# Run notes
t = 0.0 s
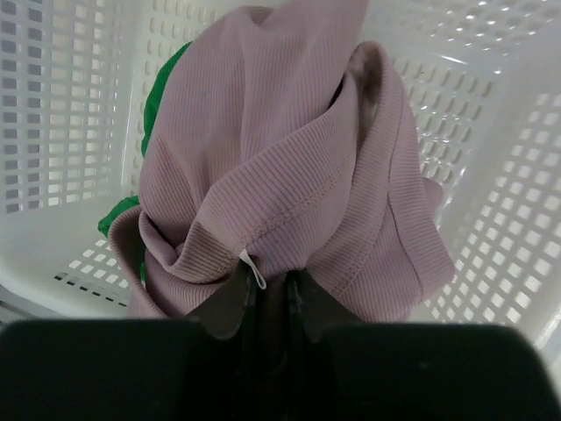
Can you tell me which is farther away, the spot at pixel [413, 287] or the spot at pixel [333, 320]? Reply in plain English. Looks like the spot at pixel [413, 287].
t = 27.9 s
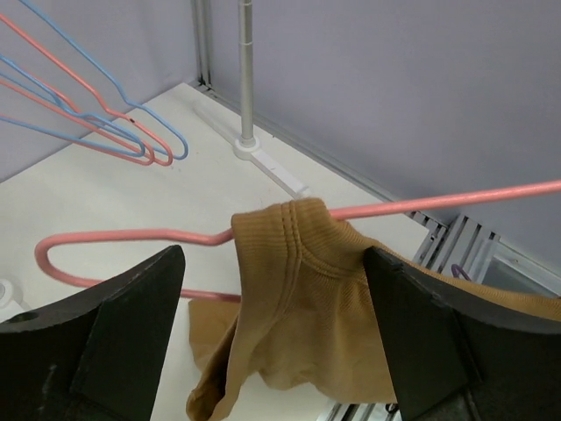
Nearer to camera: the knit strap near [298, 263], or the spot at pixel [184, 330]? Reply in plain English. the knit strap near [298, 263]
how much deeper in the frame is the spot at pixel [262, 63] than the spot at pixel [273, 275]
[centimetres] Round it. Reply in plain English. It's 65 centimetres deeper.
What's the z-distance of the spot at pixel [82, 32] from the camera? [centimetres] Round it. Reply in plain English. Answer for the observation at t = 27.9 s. The spot at pixel [82, 32] sits about 62 centimetres away.
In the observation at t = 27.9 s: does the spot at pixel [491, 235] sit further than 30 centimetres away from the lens Yes
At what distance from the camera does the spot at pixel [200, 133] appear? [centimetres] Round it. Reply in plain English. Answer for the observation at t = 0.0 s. Estimated at 14 centimetres.
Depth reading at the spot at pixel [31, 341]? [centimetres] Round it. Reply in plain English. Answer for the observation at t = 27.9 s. Depth: 6 centimetres.
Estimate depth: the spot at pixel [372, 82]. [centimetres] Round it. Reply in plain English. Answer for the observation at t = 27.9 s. 66 centimetres.
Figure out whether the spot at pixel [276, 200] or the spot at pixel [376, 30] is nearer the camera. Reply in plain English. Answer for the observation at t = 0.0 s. The nearer one is the spot at pixel [276, 200].
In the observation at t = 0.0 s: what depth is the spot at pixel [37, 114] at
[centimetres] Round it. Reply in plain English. Roughly 23 centimetres.
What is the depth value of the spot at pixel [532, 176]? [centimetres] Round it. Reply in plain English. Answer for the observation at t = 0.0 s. Roughly 19 centimetres.
